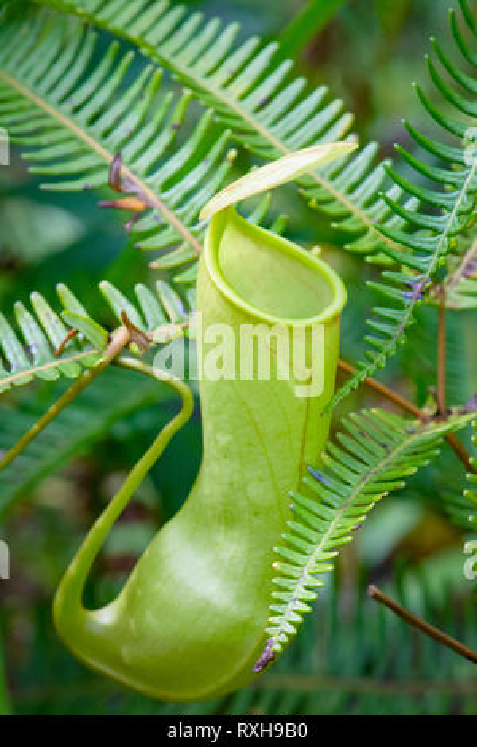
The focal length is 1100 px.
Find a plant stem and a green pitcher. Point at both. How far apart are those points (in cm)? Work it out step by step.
Plant stem: at (441, 355), depth ≈ 31.1 cm
Green pitcher: at (240, 463), depth ≈ 26.9 cm
Offset across the image ≈ 6.3 cm
Depth offset = 31.1 - 26.9 = 4.2 cm
Distance = √(offset across the image² + depth offset²) = √(6.3² + 4.2²) = 7.6 cm
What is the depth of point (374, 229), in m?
0.311
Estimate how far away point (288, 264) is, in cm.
28.5
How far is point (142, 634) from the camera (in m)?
0.281
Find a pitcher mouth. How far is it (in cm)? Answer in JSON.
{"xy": [275, 283], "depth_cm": 28.6}
